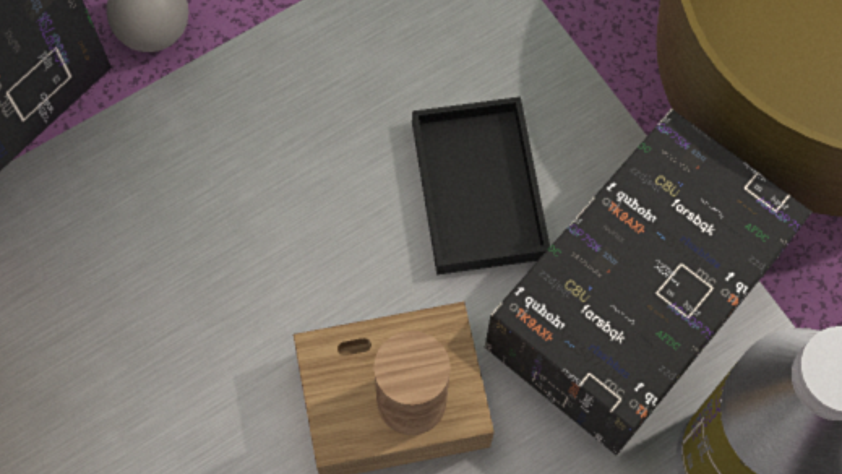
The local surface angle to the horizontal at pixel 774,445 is 63°.
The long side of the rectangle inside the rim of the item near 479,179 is 7.4 cm.
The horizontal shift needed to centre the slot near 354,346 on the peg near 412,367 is 3.5 cm.
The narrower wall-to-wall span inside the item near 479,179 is 4.8 cm.
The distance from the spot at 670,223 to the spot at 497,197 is 9.3 cm.
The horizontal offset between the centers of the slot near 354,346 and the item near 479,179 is 10.4 cm.
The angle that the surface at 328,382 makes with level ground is 0°.
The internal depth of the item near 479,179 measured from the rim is 1.0 cm.
